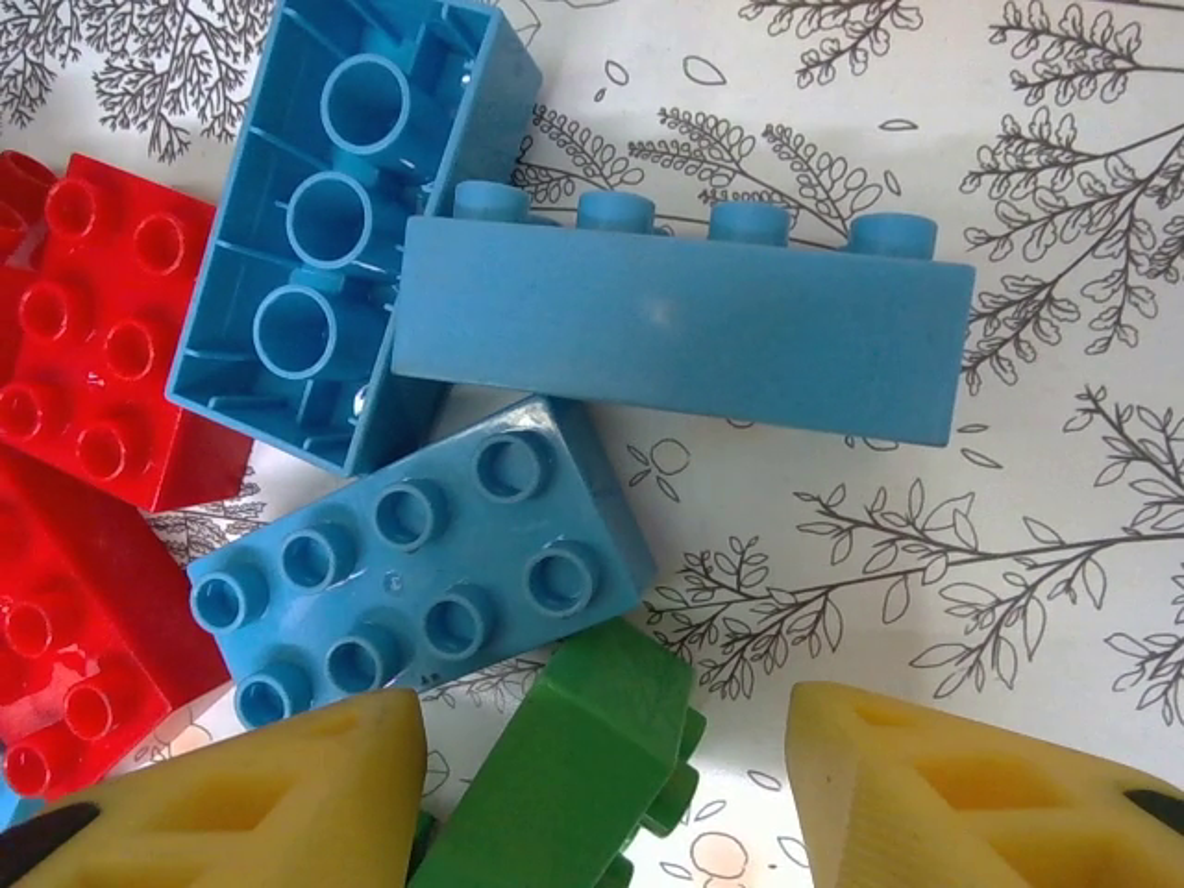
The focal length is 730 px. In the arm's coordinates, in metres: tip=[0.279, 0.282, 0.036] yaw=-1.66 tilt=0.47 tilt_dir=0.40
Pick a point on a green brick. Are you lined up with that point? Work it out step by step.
Green brick: at (574, 759)
Spot straight below the gripper: (606, 718)
Gap right in the image ≈ -0.002 m
Gap up in the image ≈ -0.001 m
Image right, in the arm's axes = (cos(yaw), sin(yaw)) = (cos(-1.66), sin(-1.66)) = (-0.089, -0.996)
Image up, in the arm's axes = (-sin(yaw), cos(yaw)) = (0.996, -0.089)
Move = gap right · image right + gap up · image up = -0.002 · (-0.089, -0.996) + (-0.001) · (0.996, -0.089) = (-0.001, 0.002) m
New position = tip + move = (0.279, 0.282) + (-0.001, 0.002) = (0.278, 0.284) m
Distance to move = √((-0.001)² + 0.002²) = 0.002 m
Lined up (within 0.02 m)? 0.002 < 0.02, so yes
